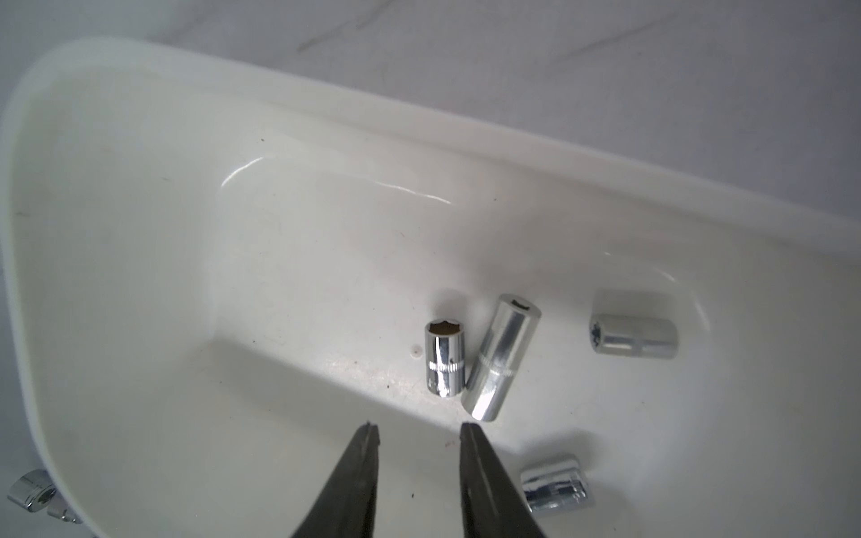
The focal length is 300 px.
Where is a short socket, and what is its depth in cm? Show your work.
Pixel: (444, 331)
Edges: (444, 318), (445, 397)
Apparent size = √((445 - 444)² + (397 - 318)²) = 79 px
True size ≈ 3.3 cm
Distance from the camera = focal length × true size / apparent size = 300 × 3.3 / 79 = 12.5 cm
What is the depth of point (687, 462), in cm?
12.2
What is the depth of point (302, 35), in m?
0.120
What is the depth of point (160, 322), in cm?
14.0
